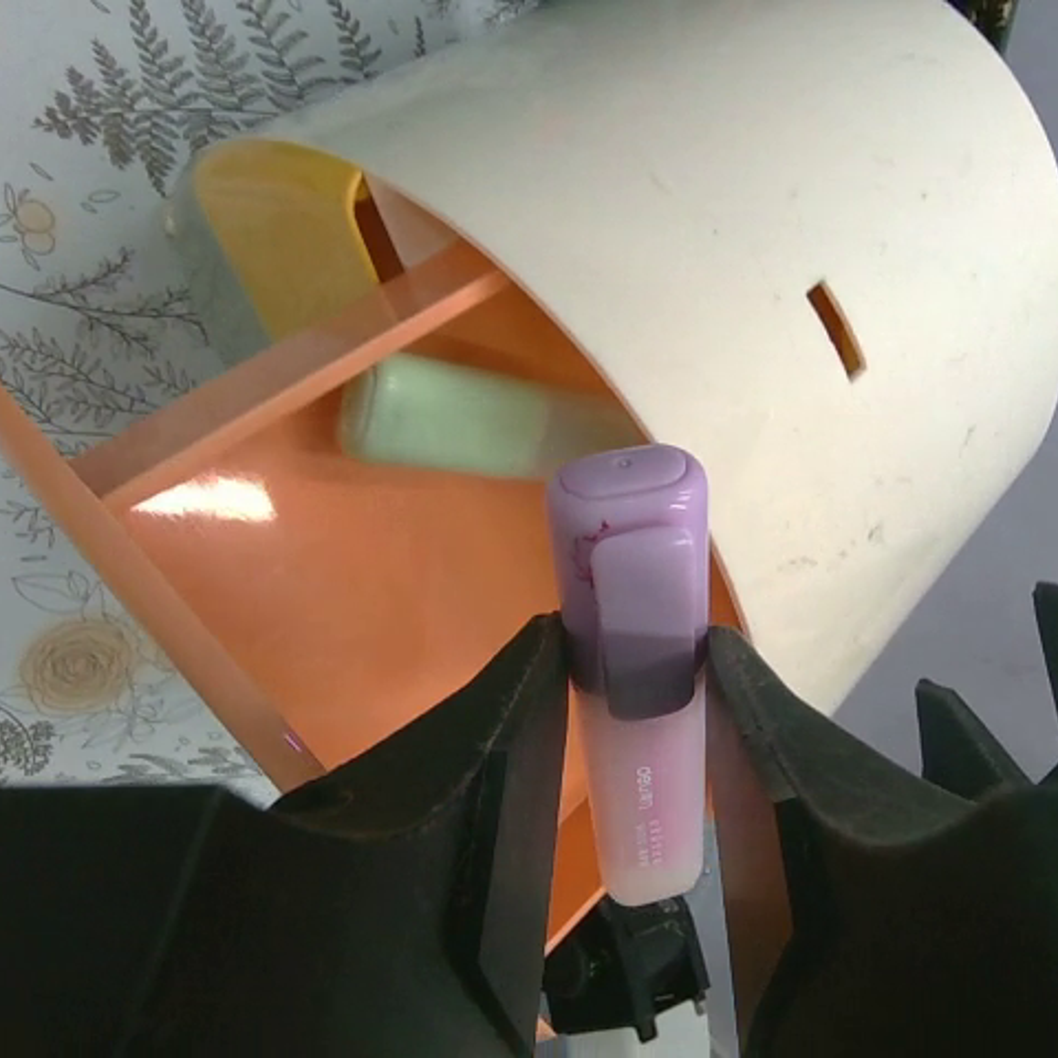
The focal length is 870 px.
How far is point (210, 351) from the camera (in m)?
0.326
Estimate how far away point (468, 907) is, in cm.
6.7
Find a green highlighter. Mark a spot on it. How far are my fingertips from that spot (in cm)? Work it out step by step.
Where the fingertips would meet: at (633, 641), depth ~ 14.9 cm
Green highlighter: at (417, 408), depth ~ 17.1 cm
Forward = object depth - fingertip depth = 17.1 - 14.9 = 2.2 cm
Right of the fingertips ~ -4.3 cm
Down from the fingertips ~ -4.3 cm
Distance = sqrt(forward**2 + right**2 + down**2) = sqrt(2.2**2 + (-4.3)**2 + (-4.3)**2) = 6.5 cm
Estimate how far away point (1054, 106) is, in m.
0.603
